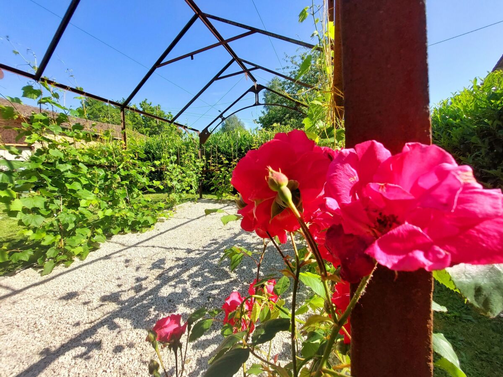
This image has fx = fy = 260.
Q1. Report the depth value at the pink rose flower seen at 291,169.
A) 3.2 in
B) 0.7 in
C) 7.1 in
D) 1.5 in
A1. C) 7.1 in

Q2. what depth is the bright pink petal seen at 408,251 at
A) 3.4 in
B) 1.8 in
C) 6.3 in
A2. C) 6.3 in

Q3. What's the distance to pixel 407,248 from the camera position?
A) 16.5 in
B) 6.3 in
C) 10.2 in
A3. B) 6.3 in

